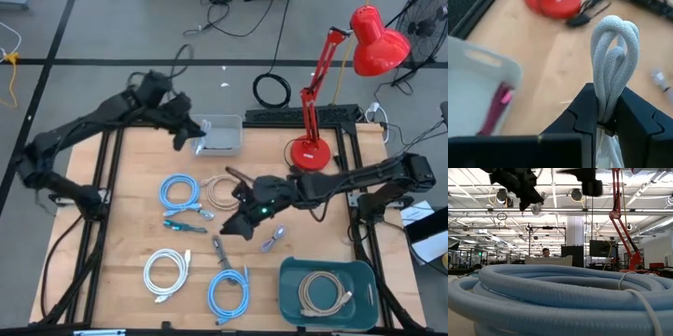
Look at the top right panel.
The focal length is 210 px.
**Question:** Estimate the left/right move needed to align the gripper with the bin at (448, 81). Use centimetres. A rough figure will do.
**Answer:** left by 23cm

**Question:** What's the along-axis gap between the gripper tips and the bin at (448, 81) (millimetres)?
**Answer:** 205mm

